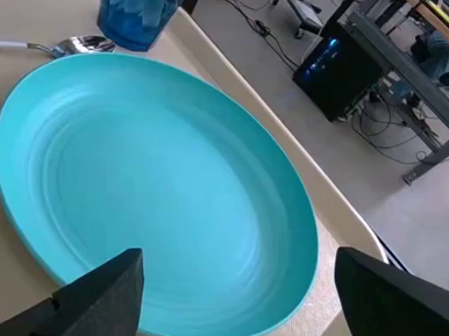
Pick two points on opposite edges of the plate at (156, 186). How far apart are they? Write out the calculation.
Real size ≈ 23.2 cm
Opposite edges: (2, 105), (309, 287)
Apparent size = √((309 - 2)² + (287 - 105)²) = 357 px
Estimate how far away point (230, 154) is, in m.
0.358
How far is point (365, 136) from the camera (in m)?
2.827
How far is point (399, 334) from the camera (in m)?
0.076
